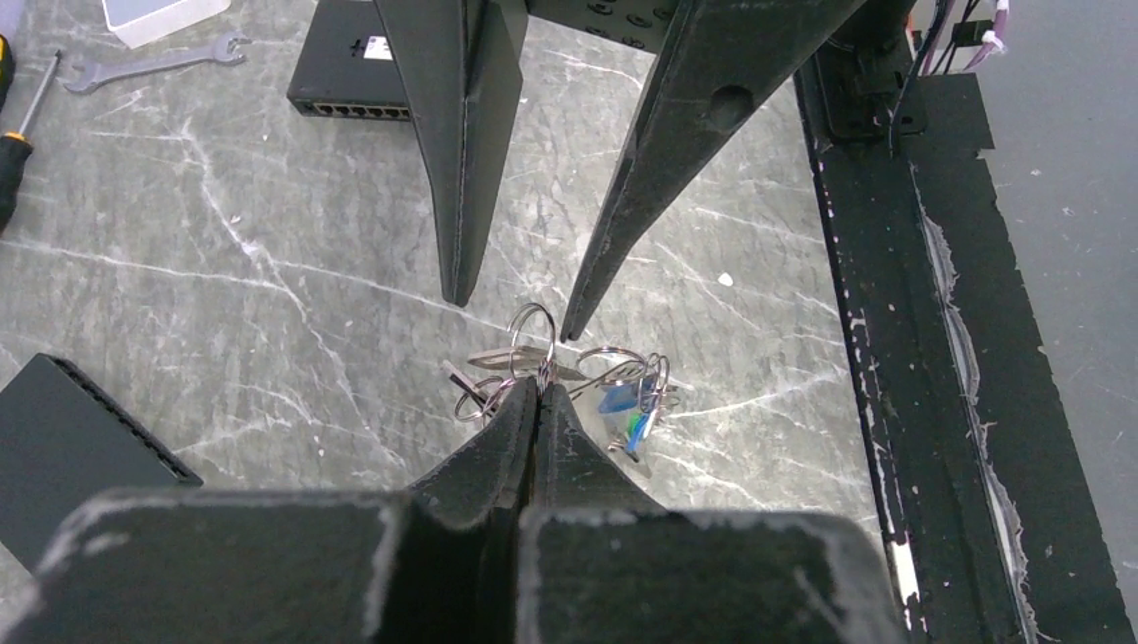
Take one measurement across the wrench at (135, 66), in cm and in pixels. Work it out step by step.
Physical size ≈ 14.9 cm
Edge pixels: (77, 78), (235, 47)
Apparent size = sqrt((235 - 77)^2 + (78 - 47)^2) = 161 px
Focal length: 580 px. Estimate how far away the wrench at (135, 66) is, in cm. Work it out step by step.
Depth = focal length * physical size / apparent size = 580 * 14.9 / 161 = 53.7 cm
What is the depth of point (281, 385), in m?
0.42
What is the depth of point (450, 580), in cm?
4.7
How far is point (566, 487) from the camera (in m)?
0.08
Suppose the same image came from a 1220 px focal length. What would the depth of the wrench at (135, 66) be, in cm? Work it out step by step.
Depth = focal length * physical size / apparent size = 1220 * 14.9 / 161 = 112.9 cm
